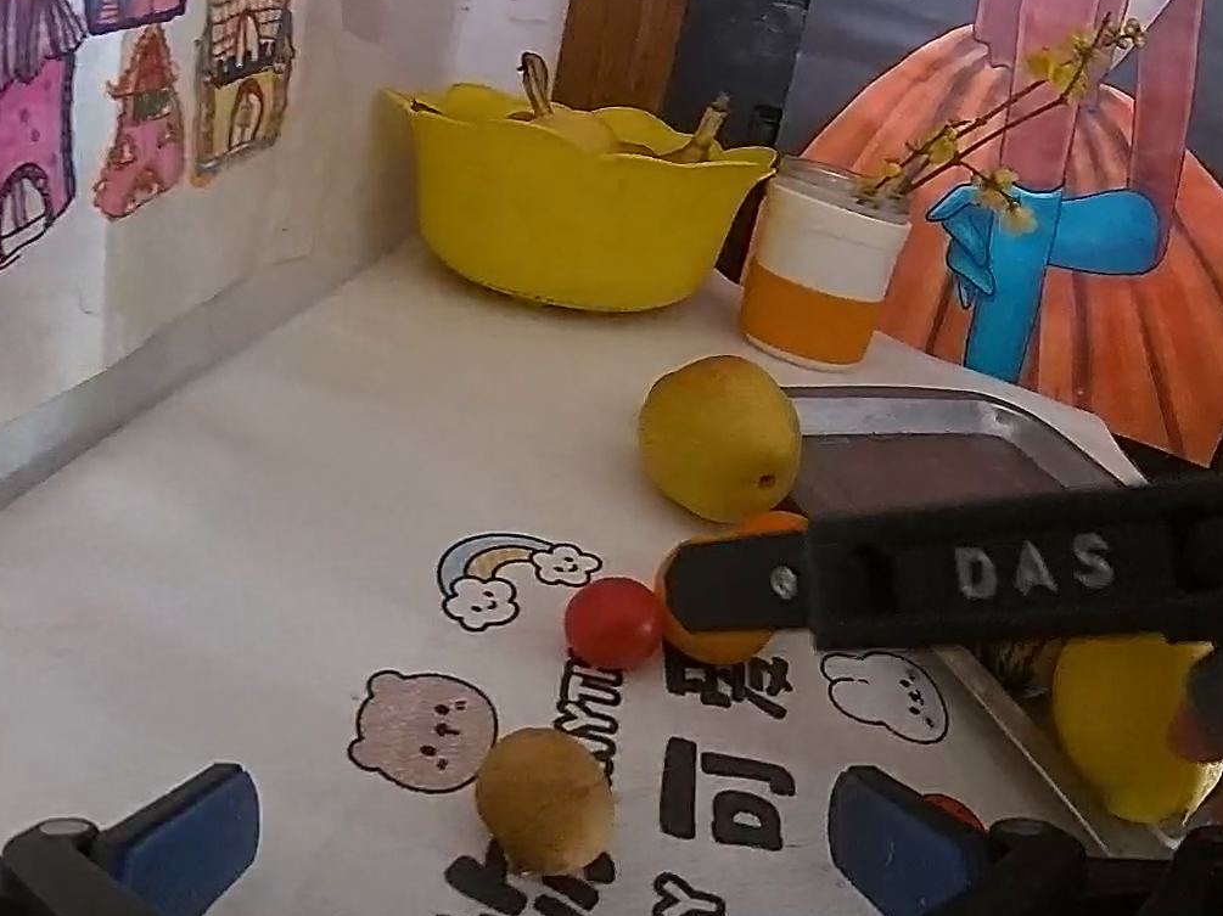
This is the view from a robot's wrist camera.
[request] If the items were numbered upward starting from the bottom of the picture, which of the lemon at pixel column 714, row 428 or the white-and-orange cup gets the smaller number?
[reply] the lemon
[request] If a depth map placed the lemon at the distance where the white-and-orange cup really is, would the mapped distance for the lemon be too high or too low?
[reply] too high
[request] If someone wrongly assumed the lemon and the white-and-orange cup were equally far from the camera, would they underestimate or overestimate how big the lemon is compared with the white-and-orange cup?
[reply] overestimate
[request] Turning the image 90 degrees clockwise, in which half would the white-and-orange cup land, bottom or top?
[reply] bottom
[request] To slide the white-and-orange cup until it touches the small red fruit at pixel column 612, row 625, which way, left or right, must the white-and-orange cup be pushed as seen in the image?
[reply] left
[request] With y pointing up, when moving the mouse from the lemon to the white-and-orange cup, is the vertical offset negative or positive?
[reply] positive
